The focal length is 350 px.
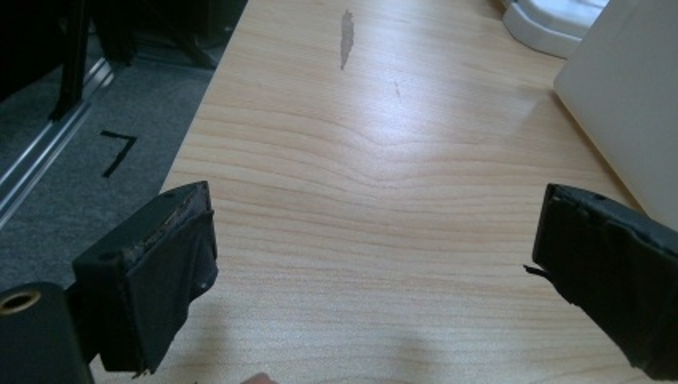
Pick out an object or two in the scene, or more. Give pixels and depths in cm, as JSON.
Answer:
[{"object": "dark scuff", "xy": [346, 37], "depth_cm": 23.8}, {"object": "lid", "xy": [552, 20], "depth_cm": 27.9}]

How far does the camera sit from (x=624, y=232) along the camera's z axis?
0.219 feet

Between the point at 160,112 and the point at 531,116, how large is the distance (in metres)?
1.10

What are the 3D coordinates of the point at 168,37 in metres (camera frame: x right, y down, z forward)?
(-0.573, -0.520, 1.157)

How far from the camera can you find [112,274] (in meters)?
0.06

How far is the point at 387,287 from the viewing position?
123 mm

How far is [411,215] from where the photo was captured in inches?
5.78

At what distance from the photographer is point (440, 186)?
0.16 m

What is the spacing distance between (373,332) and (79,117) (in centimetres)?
120.4

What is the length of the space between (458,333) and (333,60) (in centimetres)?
16.8

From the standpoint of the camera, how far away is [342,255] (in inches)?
5.01

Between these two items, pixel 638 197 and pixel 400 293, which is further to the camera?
pixel 638 197

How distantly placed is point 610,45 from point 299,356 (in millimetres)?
234

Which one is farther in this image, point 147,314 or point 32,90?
point 32,90

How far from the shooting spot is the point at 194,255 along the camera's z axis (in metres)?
0.08

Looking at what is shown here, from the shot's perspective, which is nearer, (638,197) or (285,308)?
(285,308)

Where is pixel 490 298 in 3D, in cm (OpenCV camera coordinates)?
(5.6, 3.9, 12.8)

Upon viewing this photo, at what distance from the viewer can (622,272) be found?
0.222 ft
